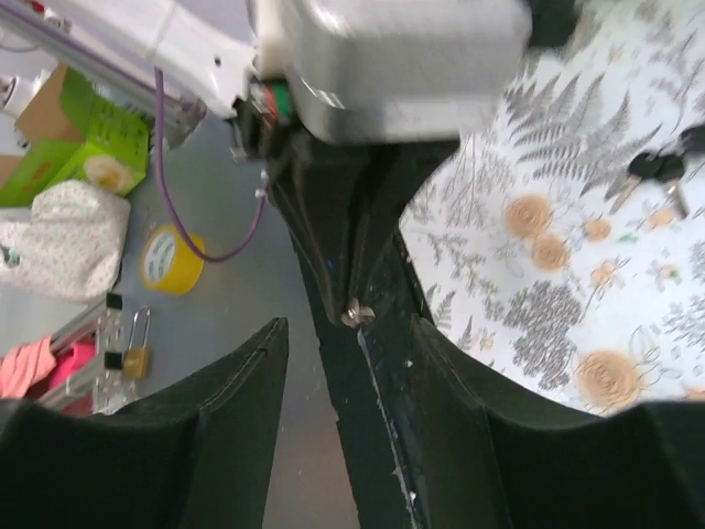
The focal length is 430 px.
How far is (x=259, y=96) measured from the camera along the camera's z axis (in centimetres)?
13.0

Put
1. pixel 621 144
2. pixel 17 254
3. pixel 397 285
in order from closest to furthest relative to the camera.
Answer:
pixel 621 144, pixel 397 285, pixel 17 254

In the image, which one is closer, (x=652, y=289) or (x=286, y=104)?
(x=286, y=104)

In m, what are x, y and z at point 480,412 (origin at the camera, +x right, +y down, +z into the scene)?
(0.021, 0.024, 0.071)

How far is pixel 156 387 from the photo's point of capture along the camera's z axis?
61.8 cm

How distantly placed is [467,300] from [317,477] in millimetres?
228

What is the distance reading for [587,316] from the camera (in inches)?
13.01

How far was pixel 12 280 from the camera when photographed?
73.4cm

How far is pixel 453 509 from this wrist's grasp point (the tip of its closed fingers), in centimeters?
7.3

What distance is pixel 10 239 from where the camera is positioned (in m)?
0.69

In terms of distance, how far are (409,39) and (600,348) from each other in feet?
1.05

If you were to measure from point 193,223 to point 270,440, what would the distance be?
0.62m

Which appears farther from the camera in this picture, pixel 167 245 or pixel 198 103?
pixel 198 103

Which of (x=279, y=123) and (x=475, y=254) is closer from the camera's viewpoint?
(x=279, y=123)

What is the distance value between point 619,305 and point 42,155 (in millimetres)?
831

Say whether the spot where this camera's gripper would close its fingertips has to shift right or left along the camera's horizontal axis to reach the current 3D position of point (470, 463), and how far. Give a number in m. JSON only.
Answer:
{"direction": "right", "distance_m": 0.021}

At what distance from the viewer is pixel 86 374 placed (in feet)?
2.31

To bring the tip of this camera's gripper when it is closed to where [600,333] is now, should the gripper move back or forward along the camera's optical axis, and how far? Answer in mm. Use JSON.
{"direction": "forward", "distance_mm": 173}

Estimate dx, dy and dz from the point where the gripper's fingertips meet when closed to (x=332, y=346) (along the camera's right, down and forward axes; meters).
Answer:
(-0.021, 0.063, 0.310)

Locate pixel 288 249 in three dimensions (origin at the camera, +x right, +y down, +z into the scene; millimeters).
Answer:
(-81, -25, 539)

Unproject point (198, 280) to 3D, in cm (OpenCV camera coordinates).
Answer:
(-22.5, 1.6, 63.1)

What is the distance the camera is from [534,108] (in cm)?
40.4

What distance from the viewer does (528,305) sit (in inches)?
14.07

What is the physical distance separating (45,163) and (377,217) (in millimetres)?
774

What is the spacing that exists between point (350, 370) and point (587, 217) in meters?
0.26

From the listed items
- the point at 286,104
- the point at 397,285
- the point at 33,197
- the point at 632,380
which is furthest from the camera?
the point at 33,197

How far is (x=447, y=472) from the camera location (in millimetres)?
91
